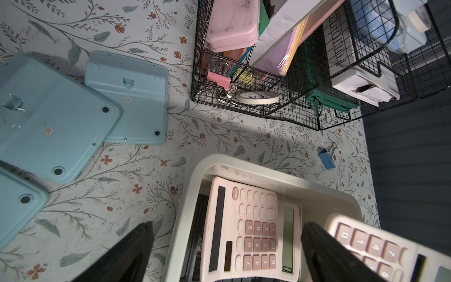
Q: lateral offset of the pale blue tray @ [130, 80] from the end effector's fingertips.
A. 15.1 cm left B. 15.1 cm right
A

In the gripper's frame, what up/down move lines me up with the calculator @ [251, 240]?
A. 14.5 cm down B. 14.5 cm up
A

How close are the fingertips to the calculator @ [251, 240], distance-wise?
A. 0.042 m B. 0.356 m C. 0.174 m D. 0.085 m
C

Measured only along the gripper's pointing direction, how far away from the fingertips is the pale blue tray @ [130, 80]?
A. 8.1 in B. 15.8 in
A

